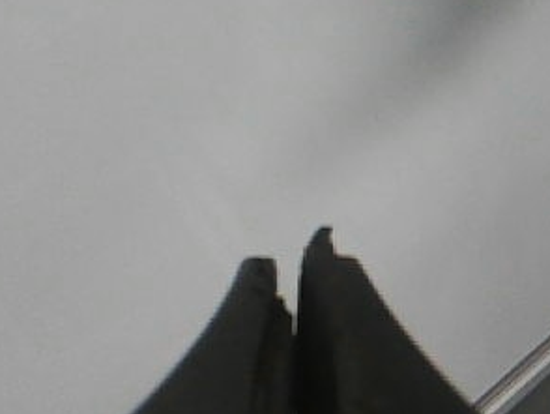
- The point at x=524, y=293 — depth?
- roughly 46.8 centimeters
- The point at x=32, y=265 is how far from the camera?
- roughly 34.7 centimeters
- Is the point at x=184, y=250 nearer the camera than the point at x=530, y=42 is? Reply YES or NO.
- YES
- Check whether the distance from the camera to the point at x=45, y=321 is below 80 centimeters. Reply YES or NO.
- YES
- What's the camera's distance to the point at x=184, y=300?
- roughly 38.1 centimeters
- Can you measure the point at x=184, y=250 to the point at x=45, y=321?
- roughly 5.9 centimeters
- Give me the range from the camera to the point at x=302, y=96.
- roughly 38.6 centimeters
